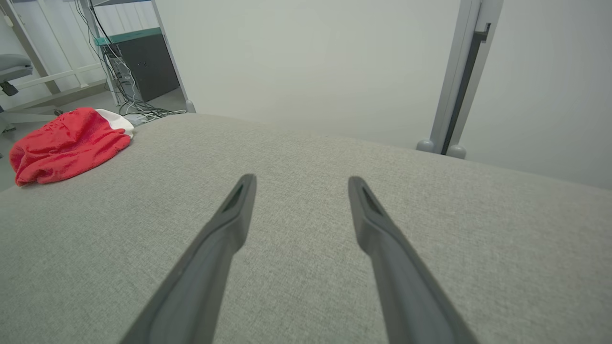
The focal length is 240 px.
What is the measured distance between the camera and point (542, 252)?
17.8 cm

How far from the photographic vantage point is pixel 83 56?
2.32m

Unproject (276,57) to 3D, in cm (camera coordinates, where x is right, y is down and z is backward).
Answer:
(-8.4, -33.7, -70.5)

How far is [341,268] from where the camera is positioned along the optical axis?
180 mm

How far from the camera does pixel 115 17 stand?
2.36 metres

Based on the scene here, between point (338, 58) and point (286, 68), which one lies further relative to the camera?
point (286, 68)

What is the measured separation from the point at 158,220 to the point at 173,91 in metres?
2.38

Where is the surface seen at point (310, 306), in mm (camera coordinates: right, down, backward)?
(4, 95, -160)

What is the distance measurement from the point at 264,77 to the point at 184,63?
0.43m

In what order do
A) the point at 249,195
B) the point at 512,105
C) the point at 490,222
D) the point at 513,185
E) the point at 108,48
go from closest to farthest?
the point at 249,195
the point at 490,222
the point at 513,185
the point at 512,105
the point at 108,48

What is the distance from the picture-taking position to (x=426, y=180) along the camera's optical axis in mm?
271

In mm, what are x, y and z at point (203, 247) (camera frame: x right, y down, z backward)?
(-30, 24, -69)

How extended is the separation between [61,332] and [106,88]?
3.46 m

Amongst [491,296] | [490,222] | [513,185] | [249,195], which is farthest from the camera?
[513,185]

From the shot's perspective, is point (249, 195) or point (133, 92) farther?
point (133, 92)

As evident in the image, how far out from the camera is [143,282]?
0.19m

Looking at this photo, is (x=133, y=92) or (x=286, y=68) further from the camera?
(x=133, y=92)

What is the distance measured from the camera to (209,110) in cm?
102.8

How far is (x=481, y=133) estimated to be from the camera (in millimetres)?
518

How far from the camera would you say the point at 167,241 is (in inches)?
8.66

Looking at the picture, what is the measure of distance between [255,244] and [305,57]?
587 mm

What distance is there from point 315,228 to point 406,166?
0.515 ft

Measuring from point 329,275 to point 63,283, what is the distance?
236 mm
